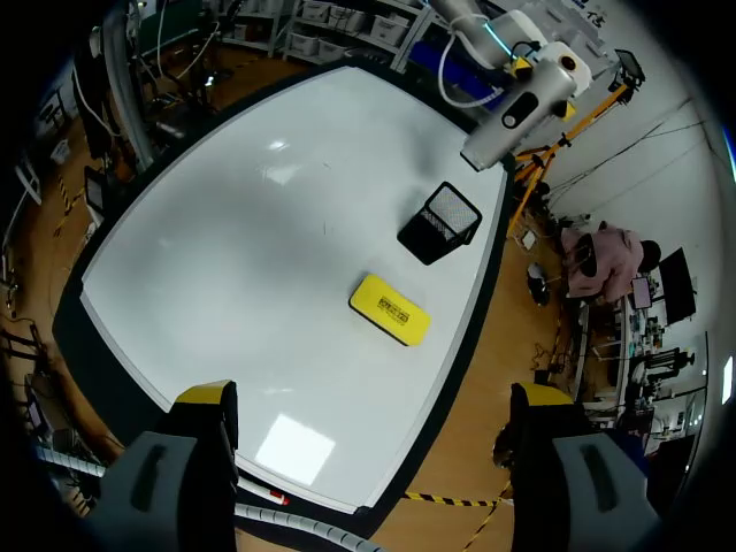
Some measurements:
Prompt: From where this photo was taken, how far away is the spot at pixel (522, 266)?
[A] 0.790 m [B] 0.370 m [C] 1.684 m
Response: [C]

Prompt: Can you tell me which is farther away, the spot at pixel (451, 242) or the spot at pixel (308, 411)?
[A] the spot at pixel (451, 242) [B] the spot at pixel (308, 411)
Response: [A]

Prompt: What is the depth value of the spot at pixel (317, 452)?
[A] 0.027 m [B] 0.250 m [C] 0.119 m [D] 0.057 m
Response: [B]

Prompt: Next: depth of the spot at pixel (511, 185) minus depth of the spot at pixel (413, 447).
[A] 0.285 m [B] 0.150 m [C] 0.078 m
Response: [A]

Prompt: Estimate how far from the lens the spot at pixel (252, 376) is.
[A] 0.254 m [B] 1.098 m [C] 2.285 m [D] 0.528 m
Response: [A]

